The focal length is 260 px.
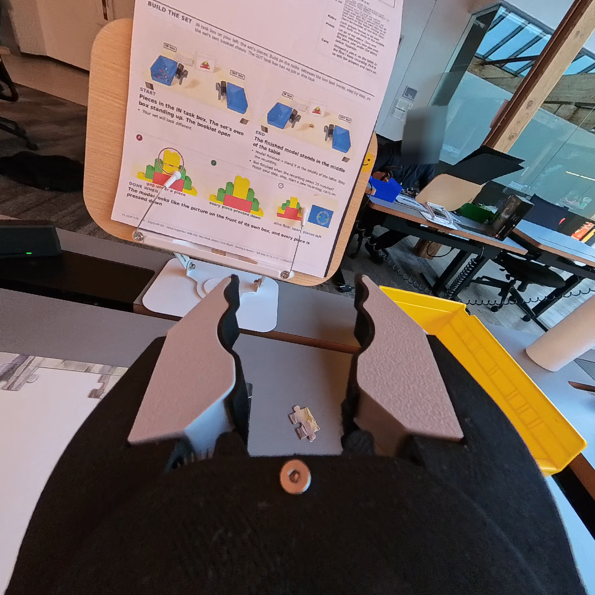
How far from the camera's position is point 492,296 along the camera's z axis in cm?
278.1

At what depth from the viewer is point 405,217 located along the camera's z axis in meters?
1.578

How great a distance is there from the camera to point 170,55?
0.929 feet

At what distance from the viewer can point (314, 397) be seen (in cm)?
38.6

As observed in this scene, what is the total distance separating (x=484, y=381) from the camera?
46.8cm

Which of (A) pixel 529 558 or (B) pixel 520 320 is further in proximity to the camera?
(B) pixel 520 320

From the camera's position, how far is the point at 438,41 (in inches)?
129.88

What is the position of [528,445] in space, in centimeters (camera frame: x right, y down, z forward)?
(34.9, 22.3, 38.7)

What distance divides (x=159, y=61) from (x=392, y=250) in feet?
9.738

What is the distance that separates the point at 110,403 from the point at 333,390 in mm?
372

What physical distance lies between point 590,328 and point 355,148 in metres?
0.628

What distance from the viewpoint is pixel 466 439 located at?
60 millimetres

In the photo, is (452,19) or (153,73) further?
(452,19)

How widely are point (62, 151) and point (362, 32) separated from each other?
3187mm

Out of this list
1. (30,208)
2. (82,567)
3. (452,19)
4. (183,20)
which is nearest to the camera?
(82,567)

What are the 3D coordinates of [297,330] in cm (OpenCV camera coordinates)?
(0.0, 6.2, 48.3)

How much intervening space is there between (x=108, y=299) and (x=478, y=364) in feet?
2.155

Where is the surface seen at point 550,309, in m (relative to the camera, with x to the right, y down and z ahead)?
(3.008, 0.140, 3.040)

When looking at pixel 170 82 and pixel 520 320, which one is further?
pixel 520 320

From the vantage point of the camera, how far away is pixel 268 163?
1.075 feet

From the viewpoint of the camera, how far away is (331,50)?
0.980ft

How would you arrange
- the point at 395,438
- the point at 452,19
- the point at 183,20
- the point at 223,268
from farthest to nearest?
the point at 452,19, the point at 223,268, the point at 183,20, the point at 395,438

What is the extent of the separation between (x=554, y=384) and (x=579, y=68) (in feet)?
15.839
